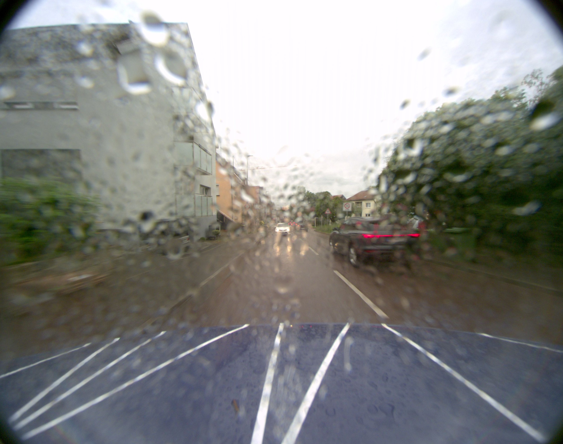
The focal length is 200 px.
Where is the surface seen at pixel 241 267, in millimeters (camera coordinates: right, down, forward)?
(-1524, 1601, 7374)

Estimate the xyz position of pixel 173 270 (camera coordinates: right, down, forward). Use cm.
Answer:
(-361, 152, 651)

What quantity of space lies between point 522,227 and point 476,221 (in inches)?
101

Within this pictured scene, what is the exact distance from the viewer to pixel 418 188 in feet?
25.0

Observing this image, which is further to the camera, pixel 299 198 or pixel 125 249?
pixel 299 198

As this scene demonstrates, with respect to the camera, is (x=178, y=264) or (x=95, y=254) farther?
(x=178, y=264)

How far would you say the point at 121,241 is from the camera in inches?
297

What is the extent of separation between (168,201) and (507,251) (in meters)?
16.9

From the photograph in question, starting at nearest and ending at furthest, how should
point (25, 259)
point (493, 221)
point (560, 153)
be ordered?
point (25, 259)
point (560, 153)
point (493, 221)

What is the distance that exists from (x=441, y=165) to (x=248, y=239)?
14447 millimetres

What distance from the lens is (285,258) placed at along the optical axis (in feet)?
29.3

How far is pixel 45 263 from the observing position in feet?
11.4

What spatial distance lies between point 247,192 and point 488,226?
2975 centimetres

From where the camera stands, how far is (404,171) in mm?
7751

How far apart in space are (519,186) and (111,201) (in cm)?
1396

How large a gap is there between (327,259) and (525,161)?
243 inches

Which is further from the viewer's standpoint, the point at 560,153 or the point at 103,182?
the point at 103,182

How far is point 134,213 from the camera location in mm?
7827

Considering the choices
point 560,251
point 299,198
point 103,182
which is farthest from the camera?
point 299,198

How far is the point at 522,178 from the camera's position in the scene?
19.7ft

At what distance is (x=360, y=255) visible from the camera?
5730mm

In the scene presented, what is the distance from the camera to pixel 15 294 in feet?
9.35

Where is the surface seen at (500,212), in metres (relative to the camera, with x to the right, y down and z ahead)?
(13.57, -0.76, 12.32)
